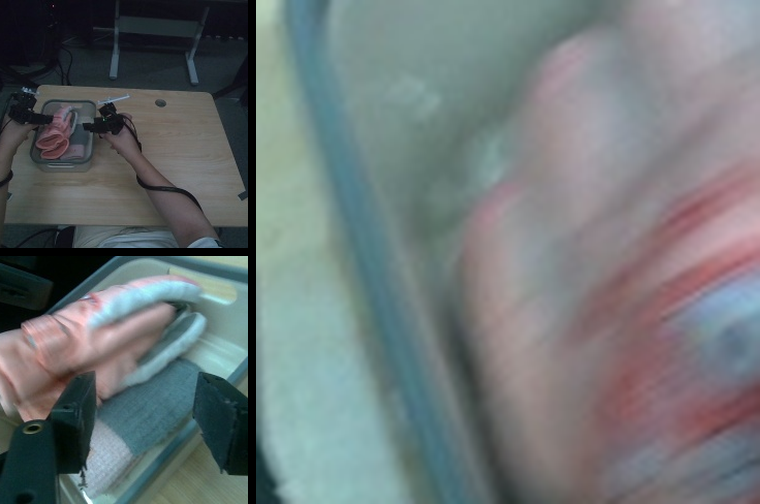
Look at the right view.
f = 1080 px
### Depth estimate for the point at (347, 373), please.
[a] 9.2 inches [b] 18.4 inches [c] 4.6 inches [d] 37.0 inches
[a]

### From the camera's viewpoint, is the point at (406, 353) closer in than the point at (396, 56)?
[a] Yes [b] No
[a]

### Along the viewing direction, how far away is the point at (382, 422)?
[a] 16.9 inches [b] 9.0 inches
[b]

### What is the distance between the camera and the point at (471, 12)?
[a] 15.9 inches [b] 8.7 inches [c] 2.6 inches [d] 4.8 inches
[b]

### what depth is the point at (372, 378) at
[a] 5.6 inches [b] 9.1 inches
[b]

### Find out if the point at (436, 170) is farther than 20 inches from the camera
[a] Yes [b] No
[b]

